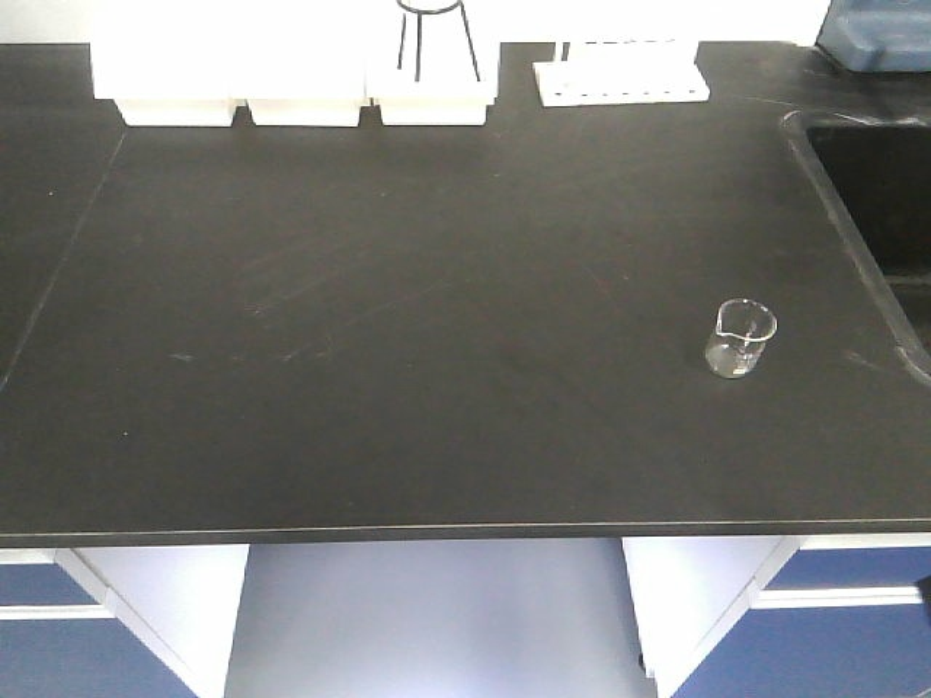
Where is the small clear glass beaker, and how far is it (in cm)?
(728, 358), 66.4 cm
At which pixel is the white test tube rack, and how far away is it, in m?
(598, 70), 0.939 m
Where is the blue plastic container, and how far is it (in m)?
(861, 35), 0.958 m
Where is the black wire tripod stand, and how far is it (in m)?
(418, 29), 1.004 m
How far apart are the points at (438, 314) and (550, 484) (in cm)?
20.9
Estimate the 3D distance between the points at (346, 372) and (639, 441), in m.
0.264
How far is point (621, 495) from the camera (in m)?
0.571
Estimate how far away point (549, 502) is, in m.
0.567
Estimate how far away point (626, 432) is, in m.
0.609
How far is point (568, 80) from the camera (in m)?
0.947
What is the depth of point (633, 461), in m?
0.594
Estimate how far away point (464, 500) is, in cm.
57.0
